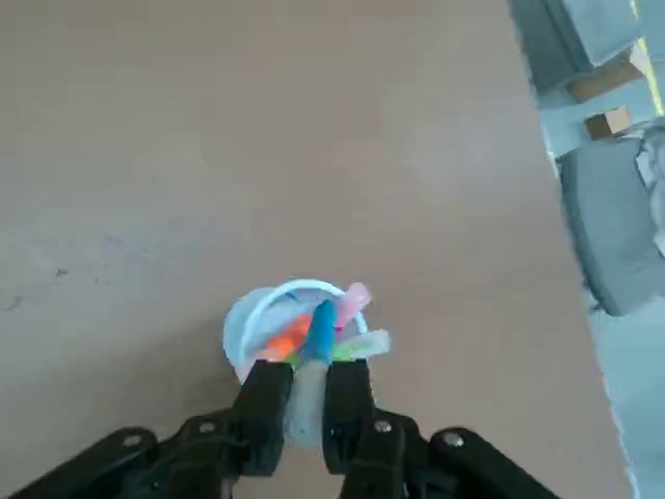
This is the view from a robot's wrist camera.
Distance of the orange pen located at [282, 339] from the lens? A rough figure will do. 11 inches.
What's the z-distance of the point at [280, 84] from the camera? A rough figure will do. 15 inches.
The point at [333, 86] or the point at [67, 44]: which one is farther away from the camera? The point at [333, 86].
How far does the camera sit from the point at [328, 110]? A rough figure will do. 16 inches.
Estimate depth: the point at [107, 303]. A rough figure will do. 12 inches.
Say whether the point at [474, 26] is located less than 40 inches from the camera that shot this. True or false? True.
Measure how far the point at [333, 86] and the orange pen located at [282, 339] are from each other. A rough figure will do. 10 inches.
